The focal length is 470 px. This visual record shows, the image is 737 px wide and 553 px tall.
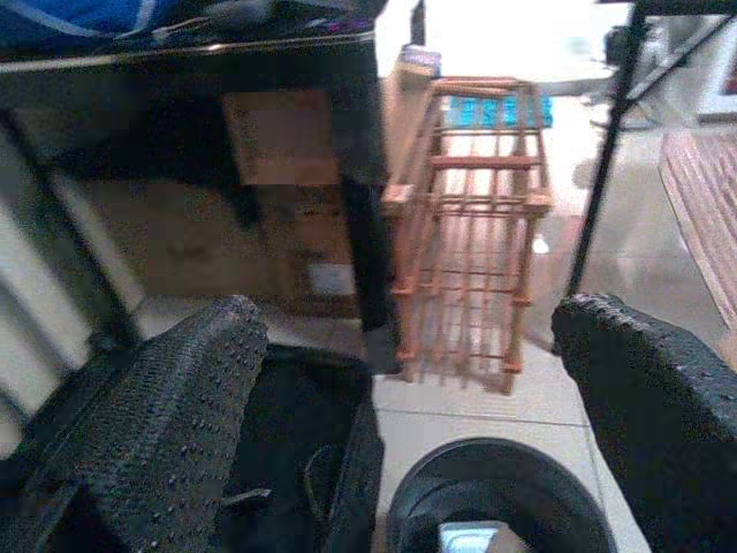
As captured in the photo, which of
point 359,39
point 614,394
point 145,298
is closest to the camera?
point 614,394

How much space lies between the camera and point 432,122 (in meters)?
0.874

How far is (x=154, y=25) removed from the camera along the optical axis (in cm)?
62.8

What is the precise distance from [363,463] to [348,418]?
7.3 centimetres

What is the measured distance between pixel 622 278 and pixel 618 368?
1168 mm

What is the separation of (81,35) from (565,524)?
34.15 inches

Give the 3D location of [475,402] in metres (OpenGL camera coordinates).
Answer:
(0.190, -0.238, -0.891)

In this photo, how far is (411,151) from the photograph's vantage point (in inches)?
30.77

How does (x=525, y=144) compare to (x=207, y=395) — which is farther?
(x=525, y=144)

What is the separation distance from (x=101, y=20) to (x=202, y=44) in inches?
5.59

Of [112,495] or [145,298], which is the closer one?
[112,495]

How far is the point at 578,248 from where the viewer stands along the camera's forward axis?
81.9 cm

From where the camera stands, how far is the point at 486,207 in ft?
2.314

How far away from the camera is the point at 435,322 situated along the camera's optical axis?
101.3 cm

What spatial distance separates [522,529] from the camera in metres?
0.616

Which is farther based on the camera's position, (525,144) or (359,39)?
(525,144)

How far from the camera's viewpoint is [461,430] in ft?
2.789

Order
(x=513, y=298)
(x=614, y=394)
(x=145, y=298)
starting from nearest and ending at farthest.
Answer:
(x=614, y=394) → (x=513, y=298) → (x=145, y=298)

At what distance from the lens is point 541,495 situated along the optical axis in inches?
22.55

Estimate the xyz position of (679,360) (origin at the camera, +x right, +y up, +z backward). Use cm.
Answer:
(4.4, -1.2, -6.8)

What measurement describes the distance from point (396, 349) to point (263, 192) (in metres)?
0.381

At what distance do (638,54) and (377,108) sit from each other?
350 mm

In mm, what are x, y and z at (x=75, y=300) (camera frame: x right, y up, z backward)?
(-598, -46, -933)
